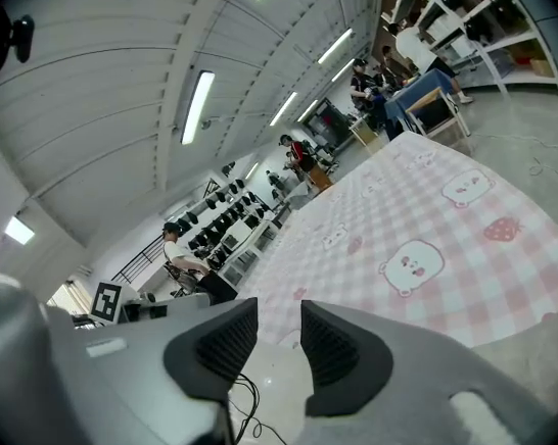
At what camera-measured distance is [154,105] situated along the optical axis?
135.6 centimetres

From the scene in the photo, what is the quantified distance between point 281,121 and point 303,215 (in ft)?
18.019

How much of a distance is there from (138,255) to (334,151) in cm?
983.3

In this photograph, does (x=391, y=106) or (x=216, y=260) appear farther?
(x=216, y=260)

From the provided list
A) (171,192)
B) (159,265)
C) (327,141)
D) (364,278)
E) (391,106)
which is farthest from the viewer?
(159,265)

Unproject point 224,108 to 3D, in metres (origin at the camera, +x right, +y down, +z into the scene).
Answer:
(-1.082, -2.272, 2.570)

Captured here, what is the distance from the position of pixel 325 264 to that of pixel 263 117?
4.975 metres

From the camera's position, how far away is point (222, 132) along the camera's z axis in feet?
10.589

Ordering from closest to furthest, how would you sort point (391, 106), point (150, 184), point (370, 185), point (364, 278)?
point (364, 278) < point (370, 185) < point (391, 106) < point (150, 184)

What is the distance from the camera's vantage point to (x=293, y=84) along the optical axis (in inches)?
138.07

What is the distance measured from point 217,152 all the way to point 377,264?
14.834 feet

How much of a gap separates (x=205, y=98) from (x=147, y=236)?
7396 millimetres

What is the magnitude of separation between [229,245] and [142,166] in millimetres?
2020

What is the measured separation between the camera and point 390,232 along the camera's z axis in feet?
0.771

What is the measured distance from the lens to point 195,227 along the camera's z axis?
2649mm

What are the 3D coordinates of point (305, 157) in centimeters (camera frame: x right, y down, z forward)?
(52.4, -130.4, 294.3)

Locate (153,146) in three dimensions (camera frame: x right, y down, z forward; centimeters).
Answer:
(-198.6, -121.8, 190.4)

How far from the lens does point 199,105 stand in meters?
1.623

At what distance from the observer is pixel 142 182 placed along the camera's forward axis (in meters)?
2.256

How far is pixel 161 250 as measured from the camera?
647.9 cm

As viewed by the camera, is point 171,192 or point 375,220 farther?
point 171,192

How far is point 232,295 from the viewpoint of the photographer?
1667 millimetres

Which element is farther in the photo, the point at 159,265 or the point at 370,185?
the point at 159,265
